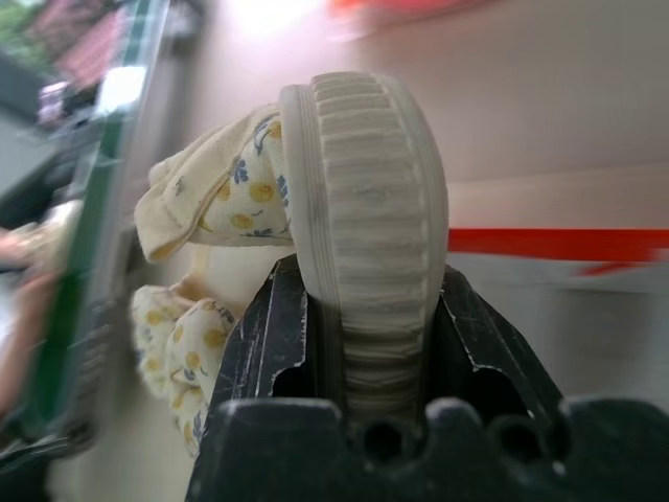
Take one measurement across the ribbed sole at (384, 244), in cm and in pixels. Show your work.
Real span: about 2.4 cm
Opposite edges: (297, 252), (446, 239)
Span in pixels = sqrt((446 - 297)^2 + (252 - 239)^2) = 150 px
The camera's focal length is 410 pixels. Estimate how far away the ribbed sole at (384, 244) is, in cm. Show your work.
Distance = focal length * real span / span in pixels = 410 * 2.4 / 150 = 6.6 cm
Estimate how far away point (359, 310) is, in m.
0.07
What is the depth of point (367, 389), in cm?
7.1
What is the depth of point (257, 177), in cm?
8.7
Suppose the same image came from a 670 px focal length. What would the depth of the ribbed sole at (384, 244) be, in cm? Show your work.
Distance = focal length * real span / span in pixels = 670 * 2.4 / 150 = 10.7 cm
